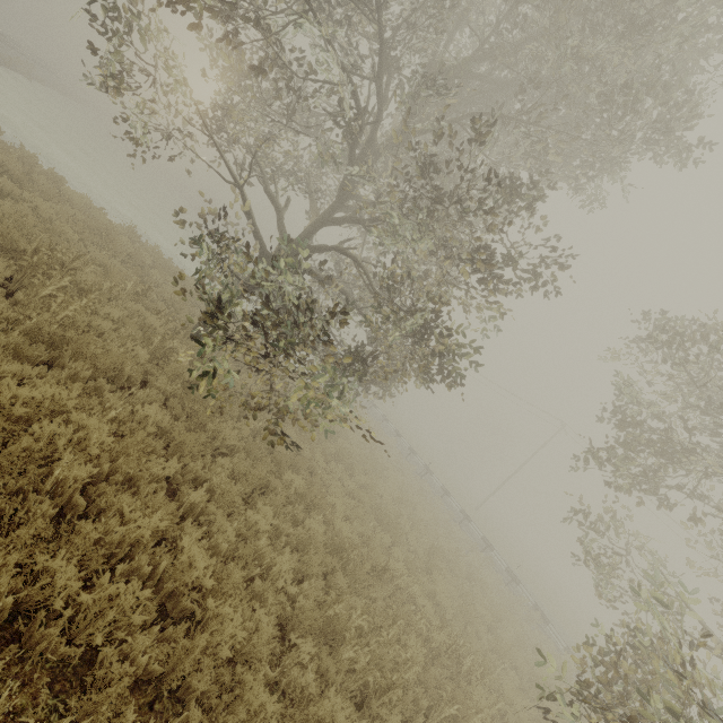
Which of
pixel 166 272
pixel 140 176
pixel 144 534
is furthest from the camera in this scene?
pixel 140 176

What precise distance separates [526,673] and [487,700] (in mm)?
5799

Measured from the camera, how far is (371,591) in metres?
6.92

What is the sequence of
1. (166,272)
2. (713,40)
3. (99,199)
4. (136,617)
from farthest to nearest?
(99,199), (166,272), (713,40), (136,617)

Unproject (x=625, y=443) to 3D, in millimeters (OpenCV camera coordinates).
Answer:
(7417, 2303, 10164)

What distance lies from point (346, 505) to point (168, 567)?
19.8ft

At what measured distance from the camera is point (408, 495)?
16094 mm

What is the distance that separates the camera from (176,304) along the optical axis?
37.0 ft

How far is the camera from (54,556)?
3498mm

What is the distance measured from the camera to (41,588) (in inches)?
128

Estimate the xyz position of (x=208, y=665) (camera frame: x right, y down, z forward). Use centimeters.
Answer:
(-157, 313, 372)

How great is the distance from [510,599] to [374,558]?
13180 mm

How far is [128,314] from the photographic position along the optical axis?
28.3ft

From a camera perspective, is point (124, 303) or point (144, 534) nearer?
point (144, 534)

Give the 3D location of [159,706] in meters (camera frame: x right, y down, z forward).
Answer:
(-1.86, 3.18, 3.33)

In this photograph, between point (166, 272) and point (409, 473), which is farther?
point (409, 473)

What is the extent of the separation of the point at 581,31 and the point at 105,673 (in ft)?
41.8

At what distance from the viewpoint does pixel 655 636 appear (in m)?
9.55

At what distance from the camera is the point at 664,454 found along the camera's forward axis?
927cm

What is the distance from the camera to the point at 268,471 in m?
8.10

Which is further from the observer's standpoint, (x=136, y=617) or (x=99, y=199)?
(x=99, y=199)
